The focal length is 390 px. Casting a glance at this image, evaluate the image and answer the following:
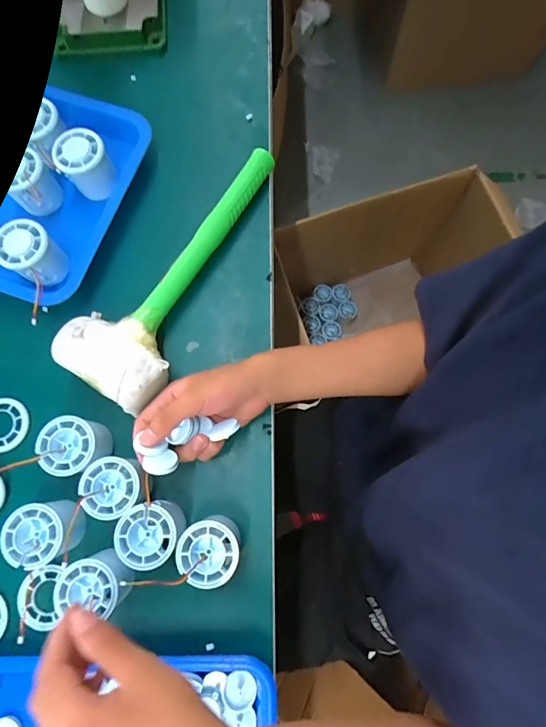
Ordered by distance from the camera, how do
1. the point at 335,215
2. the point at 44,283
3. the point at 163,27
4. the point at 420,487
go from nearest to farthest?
the point at 420,487 → the point at 44,283 → the point at 163,27 → the point at 335,215

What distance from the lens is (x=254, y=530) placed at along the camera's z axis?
1.331ft

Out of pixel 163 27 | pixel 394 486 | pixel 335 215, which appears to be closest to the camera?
pixel 394 486

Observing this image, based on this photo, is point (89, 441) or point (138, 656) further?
point (89, 441)

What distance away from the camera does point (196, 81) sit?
1.746 feet

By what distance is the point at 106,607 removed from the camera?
1.127 feet

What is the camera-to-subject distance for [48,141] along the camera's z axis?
0.45 meters

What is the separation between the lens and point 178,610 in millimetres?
392

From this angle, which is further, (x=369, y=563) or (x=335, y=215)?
(x=335, y=215)

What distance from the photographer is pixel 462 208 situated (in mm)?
921

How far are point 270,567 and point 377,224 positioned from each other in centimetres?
82.3

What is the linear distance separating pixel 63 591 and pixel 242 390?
237mm

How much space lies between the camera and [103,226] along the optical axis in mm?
468

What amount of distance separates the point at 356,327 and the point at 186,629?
0.95 metres

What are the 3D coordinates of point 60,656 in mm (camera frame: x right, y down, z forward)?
(-139, 191, 255)

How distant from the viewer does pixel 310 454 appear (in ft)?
2.00

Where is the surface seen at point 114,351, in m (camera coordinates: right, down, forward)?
(-0.157, -0.012, 0.390)

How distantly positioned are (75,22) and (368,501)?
0.69m

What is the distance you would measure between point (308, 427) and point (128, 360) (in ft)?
1.05

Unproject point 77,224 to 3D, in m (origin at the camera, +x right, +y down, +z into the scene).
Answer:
(-0.239, -0.171, 0.479)

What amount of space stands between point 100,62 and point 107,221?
244mm

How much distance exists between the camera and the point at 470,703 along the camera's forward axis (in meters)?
0.27

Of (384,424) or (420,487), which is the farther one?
(384,424)
